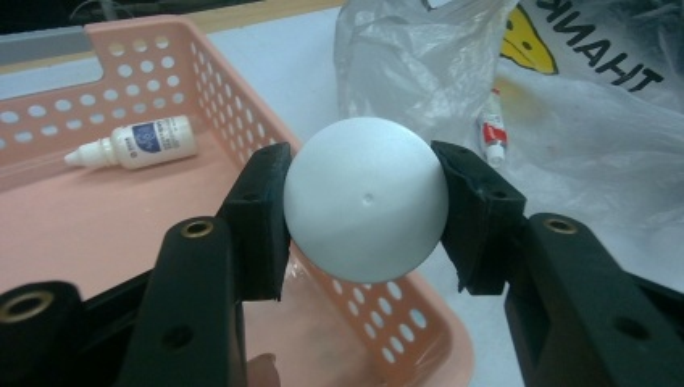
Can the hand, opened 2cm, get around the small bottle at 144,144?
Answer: No
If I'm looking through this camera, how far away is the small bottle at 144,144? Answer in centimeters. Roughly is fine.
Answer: 25
